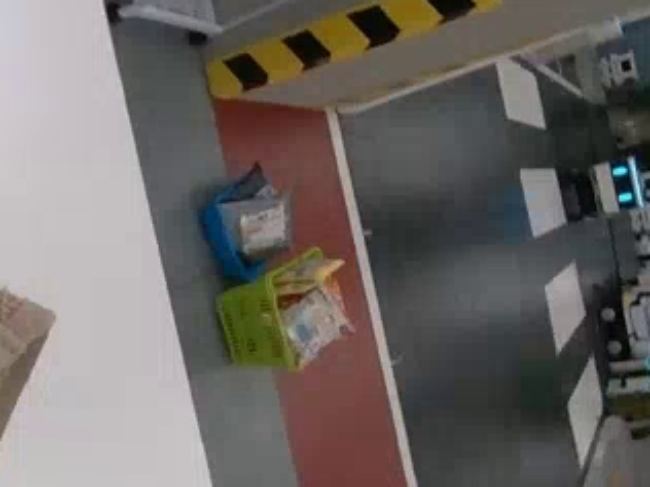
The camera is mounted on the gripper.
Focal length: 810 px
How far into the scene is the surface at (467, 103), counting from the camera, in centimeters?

approx. 530.5 cm

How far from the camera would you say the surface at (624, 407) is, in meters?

approx. 8.278 m

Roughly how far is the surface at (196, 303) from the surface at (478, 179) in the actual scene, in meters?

approx. 3.426 m

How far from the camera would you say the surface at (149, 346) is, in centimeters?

approx. 48.6 cm

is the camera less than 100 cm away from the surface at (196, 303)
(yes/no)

no

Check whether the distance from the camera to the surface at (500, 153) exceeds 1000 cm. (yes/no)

no

